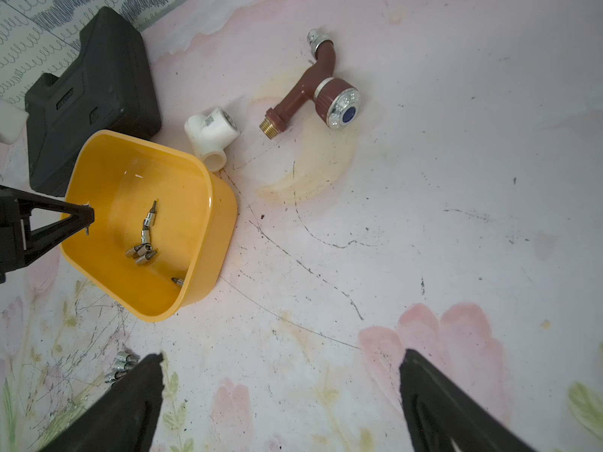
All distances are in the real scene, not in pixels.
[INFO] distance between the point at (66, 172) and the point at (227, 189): 28.3 centimetres
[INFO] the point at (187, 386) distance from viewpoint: 29.3 centimetres
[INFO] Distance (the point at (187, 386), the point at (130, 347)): 10.8 centimetres
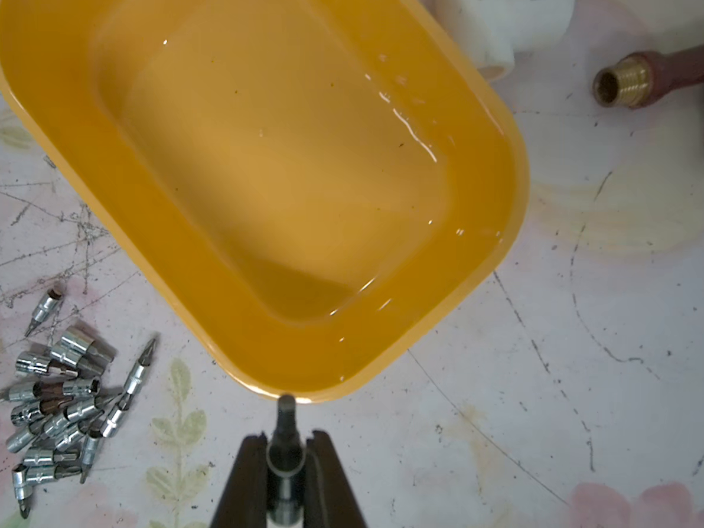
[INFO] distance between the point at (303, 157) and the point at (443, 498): 21.1 centimetres
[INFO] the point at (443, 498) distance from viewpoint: 26.8 centimetres
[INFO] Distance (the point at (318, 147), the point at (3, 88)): 16.1 centimetres
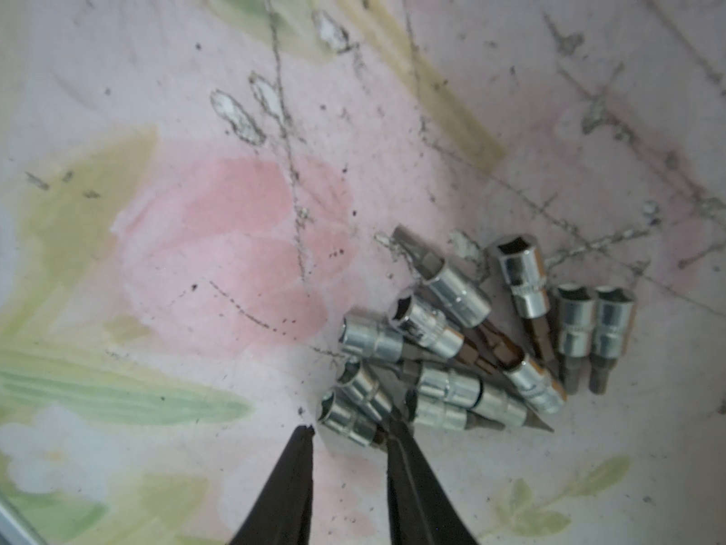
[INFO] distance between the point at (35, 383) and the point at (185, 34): 11.3 centimetres
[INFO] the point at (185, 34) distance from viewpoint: 6.9 centimetres
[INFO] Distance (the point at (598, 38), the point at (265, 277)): 10.3 centimetres
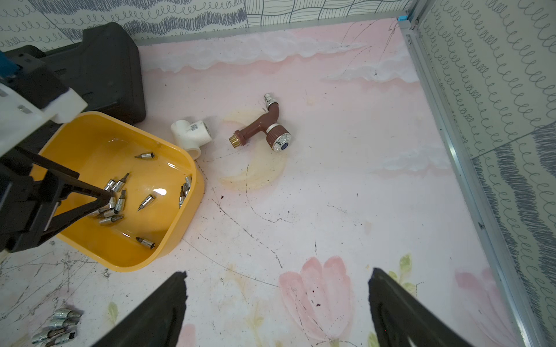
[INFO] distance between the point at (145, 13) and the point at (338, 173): 50.3 centimetres
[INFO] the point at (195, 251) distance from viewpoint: 30.3 centimetres
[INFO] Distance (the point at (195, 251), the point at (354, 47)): 47.5 centimetres
